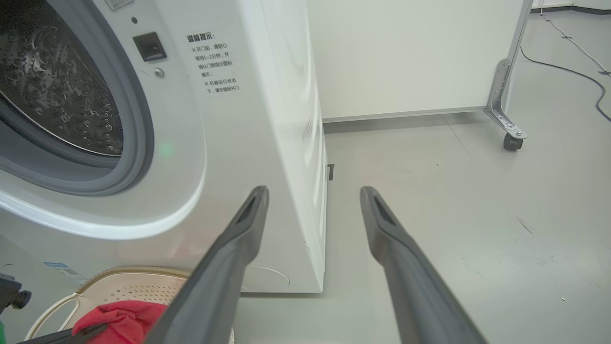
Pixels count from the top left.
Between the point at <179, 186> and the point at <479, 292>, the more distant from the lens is the point at <479, 292>.
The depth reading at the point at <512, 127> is 61.1 centimeters.
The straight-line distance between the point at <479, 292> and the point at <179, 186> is 45.2 centimeters.
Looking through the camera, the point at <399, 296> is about 6.6 centimeters away.
